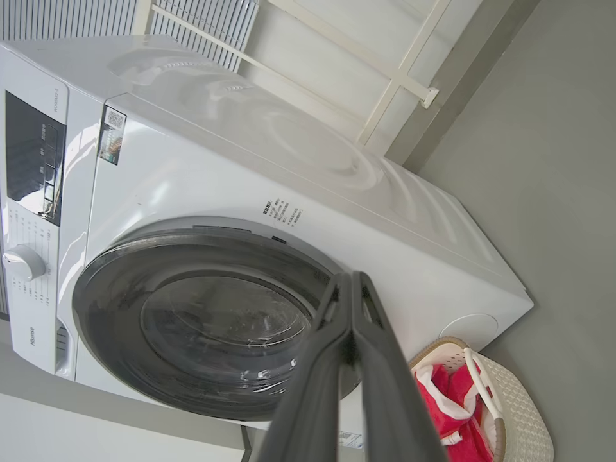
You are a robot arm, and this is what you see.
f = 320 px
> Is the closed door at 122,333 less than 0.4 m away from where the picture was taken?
No.
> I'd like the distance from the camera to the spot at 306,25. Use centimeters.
121.0 cm.
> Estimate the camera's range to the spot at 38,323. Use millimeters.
600 mm.
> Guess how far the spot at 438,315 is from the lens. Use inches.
20.7 in.
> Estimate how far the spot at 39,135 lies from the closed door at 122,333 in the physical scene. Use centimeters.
32.4 cm.
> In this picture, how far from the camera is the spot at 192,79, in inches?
24.2 in.
